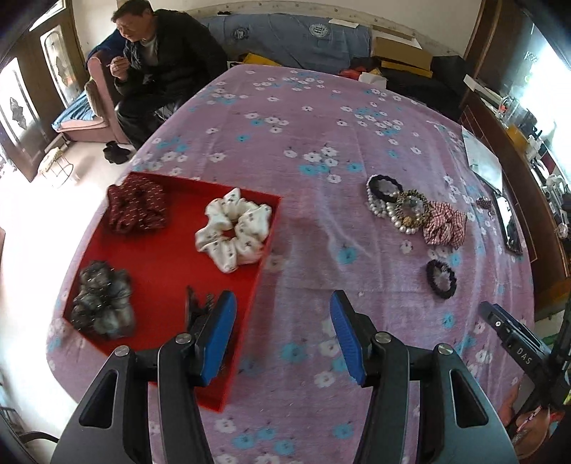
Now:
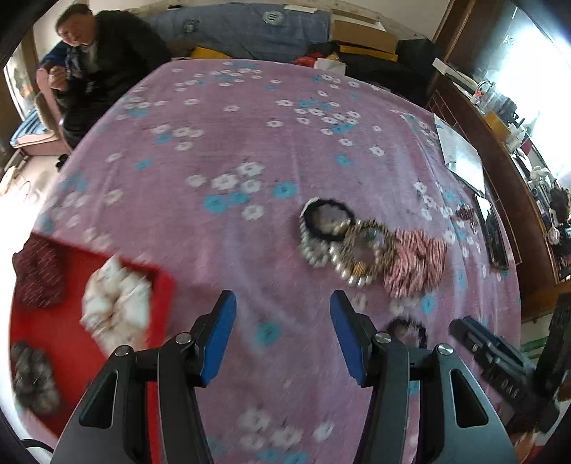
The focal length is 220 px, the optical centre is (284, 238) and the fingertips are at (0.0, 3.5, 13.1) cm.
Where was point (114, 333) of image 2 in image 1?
[229, 243]
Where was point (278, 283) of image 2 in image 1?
[353, 225]
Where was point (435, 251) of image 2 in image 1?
[458, 218]
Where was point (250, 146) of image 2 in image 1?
[326, 136]
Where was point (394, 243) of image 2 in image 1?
[430, 207]
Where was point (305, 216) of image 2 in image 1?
[370, 184]
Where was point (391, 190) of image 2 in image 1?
[427, 178]
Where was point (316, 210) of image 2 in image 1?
[376, 181]
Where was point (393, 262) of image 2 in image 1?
[429, 219]
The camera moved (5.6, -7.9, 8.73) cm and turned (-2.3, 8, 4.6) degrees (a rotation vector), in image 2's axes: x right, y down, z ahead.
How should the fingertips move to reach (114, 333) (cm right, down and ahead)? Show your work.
Match in image 1: (229, 243)
Lens distortion: too large to triangulate
Depth ≈ 13.1 cm
Right of the camera ≈ -14.4 cm
Down from the camera ≈ 8.0 cm
From the fingertips = (right, down, depth) - fingertips = (-14.4, 8.0, 13.1) - (0.0, 3.5, 13.1) = (-14.4, 4.5, 0.0) cm
If I closed now, would that point be between the fingertips? no
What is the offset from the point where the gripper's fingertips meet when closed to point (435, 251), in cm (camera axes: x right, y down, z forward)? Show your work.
Match in image 1: (458, 218)
Lens distortion: too large to triangulate
Depth ≈ 20.9 cm
Right of the camera ≈ 17.5 cm
Down from the camera ≈ 1.5 cm
From the fingertips = (right, down, depth) - fingertips = (17.5, 1.5, 20.9) - (0.0, 3.5, 13.1) = (17.5, -2.0, 7.8) cm
If I closed now, would that point be between the fingertips? no
